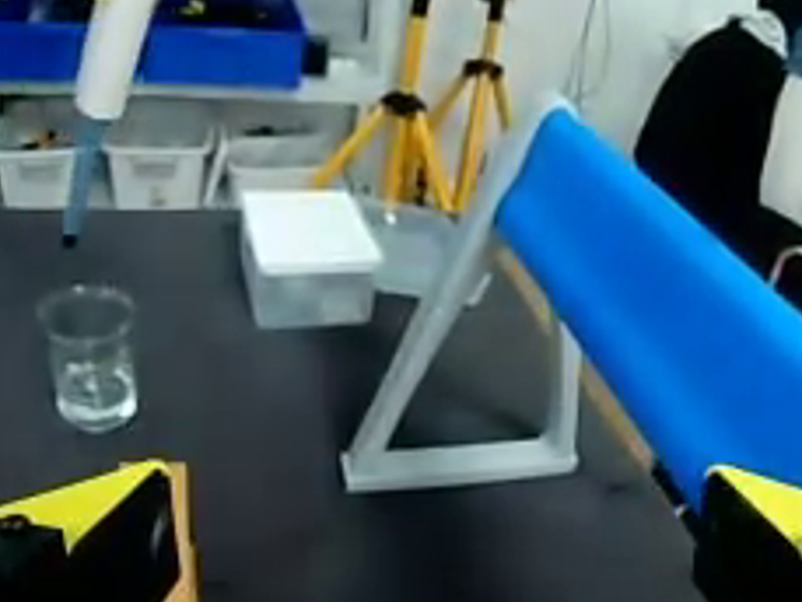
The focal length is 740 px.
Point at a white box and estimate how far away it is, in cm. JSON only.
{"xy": [306, 239], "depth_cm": 61.6}
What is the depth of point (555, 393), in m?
0.483
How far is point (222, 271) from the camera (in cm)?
67.2
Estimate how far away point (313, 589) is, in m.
0.385
